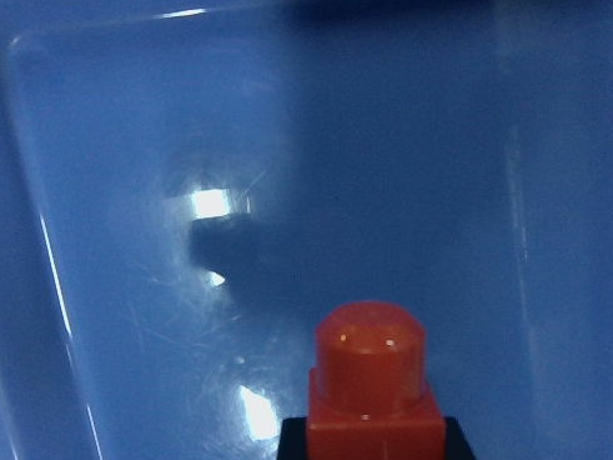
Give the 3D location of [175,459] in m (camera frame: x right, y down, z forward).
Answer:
(-0.048, 0.084, 0.212)

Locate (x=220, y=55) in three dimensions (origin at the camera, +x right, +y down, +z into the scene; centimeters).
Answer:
(-2.7, -5.5, 18.4)

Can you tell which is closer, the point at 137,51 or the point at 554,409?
the point at 137,51

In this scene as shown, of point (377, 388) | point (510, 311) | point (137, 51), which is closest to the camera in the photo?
point (377, 388)

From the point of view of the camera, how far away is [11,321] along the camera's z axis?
0.18 m

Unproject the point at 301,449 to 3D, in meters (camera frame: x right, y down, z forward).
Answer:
(-0.001, 0.050, 0.130)

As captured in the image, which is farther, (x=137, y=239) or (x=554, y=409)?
(x=554, y=409)

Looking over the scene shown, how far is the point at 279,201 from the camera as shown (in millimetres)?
195

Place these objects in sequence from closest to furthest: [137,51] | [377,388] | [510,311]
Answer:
[377,388] < [137,51] < [510,311]

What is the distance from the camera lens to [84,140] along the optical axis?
188mm

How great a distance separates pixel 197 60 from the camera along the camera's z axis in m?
0.18

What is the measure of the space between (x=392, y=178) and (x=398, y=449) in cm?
9.6

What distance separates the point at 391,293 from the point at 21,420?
0.13m

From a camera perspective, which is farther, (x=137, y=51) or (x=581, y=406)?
(x=581, y=406)

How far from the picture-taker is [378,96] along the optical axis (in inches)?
7.43

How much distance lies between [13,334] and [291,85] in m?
0.12

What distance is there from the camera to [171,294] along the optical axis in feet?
0.65

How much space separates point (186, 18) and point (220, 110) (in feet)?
0.10

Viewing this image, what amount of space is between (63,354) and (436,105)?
150 mm

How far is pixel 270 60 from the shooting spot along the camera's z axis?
0.607 ft

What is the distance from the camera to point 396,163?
7.62 inches

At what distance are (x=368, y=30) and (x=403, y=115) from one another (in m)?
0.03

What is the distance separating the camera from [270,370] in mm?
207
